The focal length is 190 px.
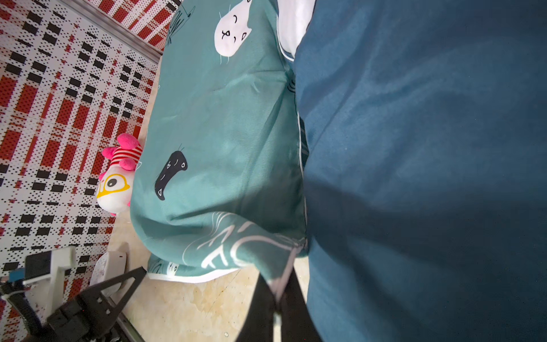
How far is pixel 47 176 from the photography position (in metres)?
0.532

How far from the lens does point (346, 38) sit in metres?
0.109

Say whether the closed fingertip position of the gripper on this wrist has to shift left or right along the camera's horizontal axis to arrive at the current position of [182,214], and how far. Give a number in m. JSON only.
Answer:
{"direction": "left", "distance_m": 0.093}

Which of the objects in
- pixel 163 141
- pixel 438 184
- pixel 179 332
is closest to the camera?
pixel 438 184

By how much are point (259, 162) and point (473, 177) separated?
0.122 m

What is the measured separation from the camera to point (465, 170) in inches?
2.74

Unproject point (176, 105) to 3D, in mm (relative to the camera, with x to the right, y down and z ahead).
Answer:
(-145, -89, 287)

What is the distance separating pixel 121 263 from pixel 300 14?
625 mm

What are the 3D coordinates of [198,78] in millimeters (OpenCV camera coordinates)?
(-105, -118, 267)

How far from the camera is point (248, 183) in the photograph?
155mm

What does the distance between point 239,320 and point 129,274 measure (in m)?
0.210

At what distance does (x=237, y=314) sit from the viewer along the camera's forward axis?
27.4 centimetres

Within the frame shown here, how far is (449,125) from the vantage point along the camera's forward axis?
0.072 metres

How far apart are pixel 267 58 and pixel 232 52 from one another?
0.213 feet

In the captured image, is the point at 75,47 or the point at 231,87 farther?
the point at 75,47

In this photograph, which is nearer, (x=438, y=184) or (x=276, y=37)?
(x=438, y=184)

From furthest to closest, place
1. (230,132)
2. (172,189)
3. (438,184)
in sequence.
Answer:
(172,189)
(230,132)
(438,184)

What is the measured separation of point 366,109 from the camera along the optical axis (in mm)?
94

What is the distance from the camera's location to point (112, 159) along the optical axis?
0.539 meters

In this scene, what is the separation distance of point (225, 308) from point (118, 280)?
18.8 centimetres

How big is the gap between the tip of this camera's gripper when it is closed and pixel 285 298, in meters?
0.023

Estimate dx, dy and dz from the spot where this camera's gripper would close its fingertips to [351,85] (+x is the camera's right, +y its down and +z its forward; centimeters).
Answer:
(4.2, -9.3, 0.8)

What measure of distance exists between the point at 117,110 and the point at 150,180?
22.64 inches

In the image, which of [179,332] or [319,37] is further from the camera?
[179,332]

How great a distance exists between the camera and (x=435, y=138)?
75 mm

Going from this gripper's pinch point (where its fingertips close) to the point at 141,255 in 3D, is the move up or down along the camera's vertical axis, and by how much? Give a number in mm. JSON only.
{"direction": "down", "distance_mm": 144}

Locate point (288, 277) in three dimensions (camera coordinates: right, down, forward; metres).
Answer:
(0.006, 0.043, 0.081)
